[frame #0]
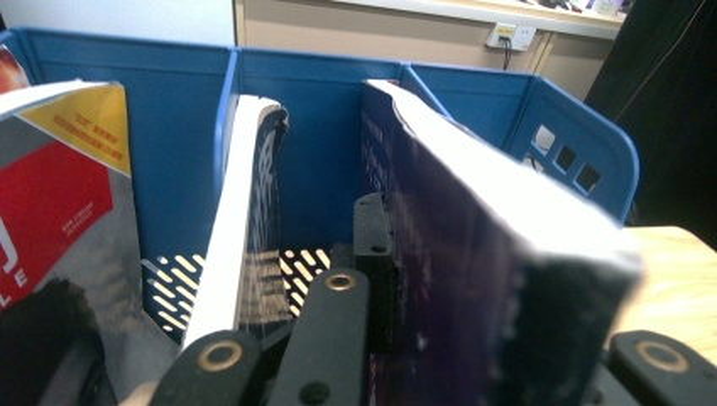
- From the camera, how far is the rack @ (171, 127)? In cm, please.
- approximately 18.0 cm
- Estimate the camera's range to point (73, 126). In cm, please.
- approximately 14.9 cm
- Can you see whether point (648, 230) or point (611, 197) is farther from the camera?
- point (648, 230)
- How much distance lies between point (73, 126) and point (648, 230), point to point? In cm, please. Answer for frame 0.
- approximately 74.2 cm
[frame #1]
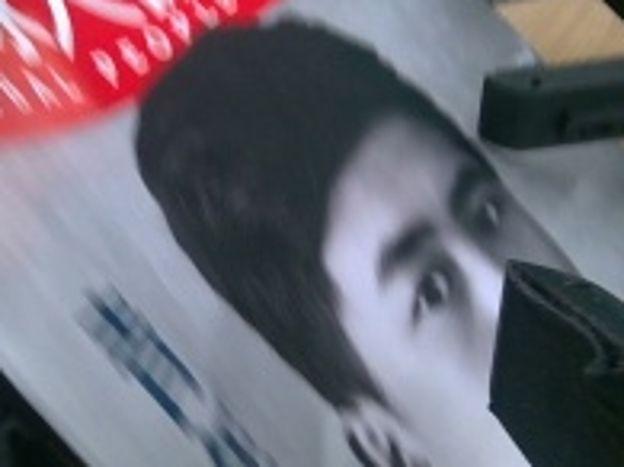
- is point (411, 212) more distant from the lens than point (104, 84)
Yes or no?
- yes
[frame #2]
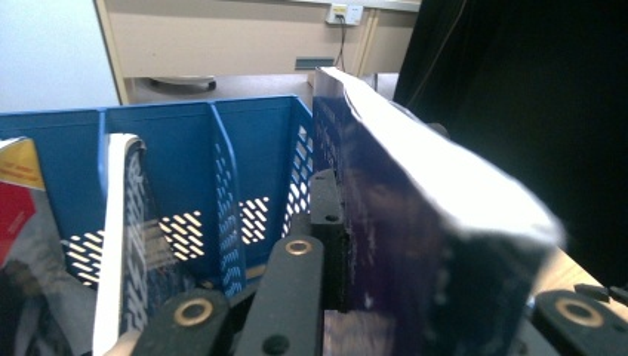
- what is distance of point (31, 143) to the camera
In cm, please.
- approximately 23.6 cm
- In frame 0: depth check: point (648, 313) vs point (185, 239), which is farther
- point (648, 313)
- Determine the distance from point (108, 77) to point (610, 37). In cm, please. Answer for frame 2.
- approximately 185.6 cm
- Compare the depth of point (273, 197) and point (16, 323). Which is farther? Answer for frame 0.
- point (273, 197)
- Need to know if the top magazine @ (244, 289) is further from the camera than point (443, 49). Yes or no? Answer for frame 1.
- no
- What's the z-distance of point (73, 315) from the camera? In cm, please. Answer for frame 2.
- approximately 30.5 cm
